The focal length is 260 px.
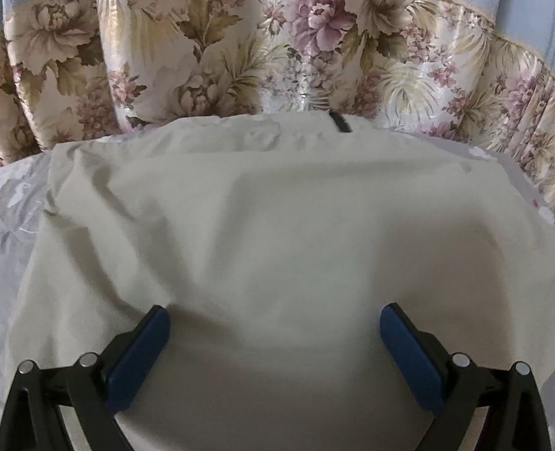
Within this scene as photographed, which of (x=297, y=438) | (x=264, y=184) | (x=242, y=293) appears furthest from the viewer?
(x=264, y=184)

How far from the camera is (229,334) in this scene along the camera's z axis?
104 millimetres

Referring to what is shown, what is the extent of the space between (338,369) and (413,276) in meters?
0.06

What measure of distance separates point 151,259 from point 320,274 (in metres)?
0.08

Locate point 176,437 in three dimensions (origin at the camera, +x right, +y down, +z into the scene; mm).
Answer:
(-40, 85, 71)

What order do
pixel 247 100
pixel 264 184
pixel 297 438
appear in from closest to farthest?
pixel 297 438 < pixel 264 184 < pixel 247 100

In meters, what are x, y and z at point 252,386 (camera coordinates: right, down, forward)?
(-0.010, 0.066, 0.091)

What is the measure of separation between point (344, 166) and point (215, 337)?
4.68 inches

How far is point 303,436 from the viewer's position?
78mm

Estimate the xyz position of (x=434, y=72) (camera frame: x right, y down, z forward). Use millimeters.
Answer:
(273, -266, 328)

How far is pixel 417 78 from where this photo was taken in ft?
1.17

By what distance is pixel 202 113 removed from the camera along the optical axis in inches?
13.93

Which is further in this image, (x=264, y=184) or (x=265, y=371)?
(x=264, y=184)

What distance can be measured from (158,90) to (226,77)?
125mm

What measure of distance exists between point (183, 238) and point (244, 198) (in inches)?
1.49

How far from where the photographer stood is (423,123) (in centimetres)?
40.4

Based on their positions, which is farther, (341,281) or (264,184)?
(264,184)

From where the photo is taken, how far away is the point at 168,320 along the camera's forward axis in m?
0.10

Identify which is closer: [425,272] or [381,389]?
[381,389]

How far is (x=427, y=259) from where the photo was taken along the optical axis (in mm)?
128

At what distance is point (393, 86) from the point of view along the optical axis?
0.40 m

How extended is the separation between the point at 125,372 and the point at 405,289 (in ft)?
0.42

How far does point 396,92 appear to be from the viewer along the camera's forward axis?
0.40 metres
